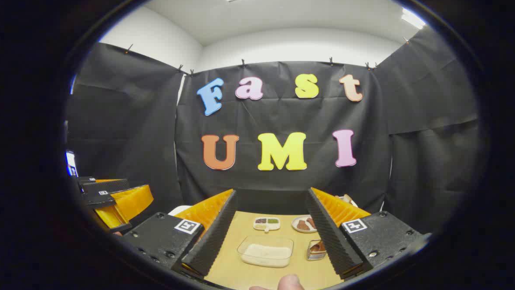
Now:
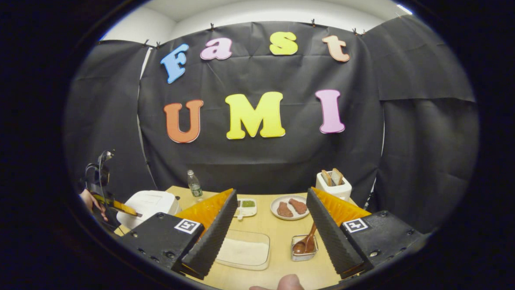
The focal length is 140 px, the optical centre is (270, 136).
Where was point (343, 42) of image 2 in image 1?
[357, 81]
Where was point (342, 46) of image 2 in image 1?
[356, 85]
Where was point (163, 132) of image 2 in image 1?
[199, 158]
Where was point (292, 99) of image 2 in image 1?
[313, 139]
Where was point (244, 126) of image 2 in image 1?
[273, 160]
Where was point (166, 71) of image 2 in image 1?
[202, 102]
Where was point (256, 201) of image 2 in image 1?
[280, 219]
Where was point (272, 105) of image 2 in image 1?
[297, 144]
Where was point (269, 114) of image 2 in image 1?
[294, 151]
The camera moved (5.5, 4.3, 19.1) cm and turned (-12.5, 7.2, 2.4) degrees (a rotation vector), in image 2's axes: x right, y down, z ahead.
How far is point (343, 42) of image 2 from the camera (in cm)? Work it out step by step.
Same point in image 1: (357, 81)
Lens distortion: too large to triangulate
Estimated depth ≈ 78.0 cm
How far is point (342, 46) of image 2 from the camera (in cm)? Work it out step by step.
Same point in image 1: (356, 85)
Lens distortion: too large to triangulate
Estimated depth ≈ 78.8 cm
